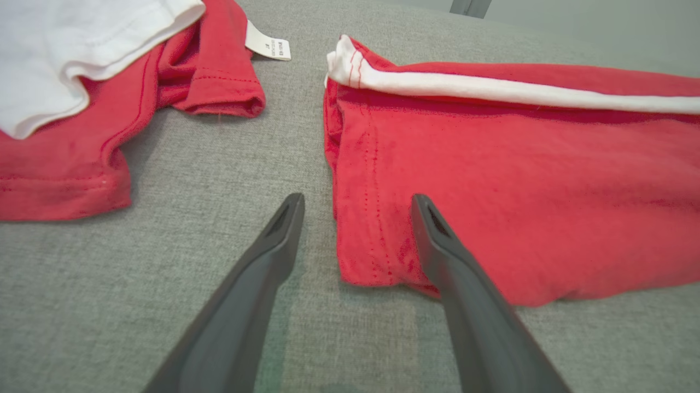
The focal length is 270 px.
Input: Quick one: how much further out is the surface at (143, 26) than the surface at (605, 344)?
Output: approx. 34 mm
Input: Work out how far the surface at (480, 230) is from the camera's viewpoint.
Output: approx. 115 mm
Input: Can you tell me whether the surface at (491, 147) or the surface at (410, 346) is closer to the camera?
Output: the surface at (410, 346)
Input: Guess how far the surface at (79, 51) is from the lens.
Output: approx. 121 mm
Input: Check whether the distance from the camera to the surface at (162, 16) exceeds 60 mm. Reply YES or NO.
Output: YES
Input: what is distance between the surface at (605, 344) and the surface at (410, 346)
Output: approx. 80 mm
